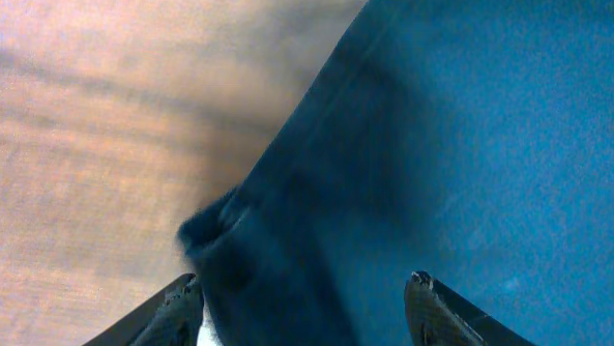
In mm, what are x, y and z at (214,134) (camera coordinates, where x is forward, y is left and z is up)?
(148, 41, 17)

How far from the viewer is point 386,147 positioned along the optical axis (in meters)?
0.15

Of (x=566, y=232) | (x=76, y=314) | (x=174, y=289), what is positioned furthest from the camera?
(x=566, y=232)

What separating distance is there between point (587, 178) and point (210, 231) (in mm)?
175

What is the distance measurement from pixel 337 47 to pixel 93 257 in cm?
13.9

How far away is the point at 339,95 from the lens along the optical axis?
0.500 ft

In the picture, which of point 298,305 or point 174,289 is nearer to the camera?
point 174,289

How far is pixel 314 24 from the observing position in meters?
0.16

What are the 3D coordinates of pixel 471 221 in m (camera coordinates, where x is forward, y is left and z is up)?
(0.152, -0.075, -0.022)

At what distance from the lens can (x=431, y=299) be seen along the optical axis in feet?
0.26

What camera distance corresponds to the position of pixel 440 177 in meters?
0.15

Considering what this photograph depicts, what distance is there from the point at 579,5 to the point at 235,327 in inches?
8.67

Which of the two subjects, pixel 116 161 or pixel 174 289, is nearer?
pixel 174 289

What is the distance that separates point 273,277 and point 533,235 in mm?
119

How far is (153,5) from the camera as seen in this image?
0.15m

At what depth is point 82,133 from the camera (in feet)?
0.47

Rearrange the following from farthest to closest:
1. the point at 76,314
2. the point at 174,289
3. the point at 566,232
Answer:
the point at 566,232 > the point at 76,314 > the point at 174,289

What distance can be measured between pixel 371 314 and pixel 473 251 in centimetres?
5.4

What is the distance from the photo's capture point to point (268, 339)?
0.456ft

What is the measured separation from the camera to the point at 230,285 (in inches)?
5.48

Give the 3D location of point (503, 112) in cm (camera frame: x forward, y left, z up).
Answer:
(15.8, -9.3, 2.9)

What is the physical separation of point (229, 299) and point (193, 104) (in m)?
0.09
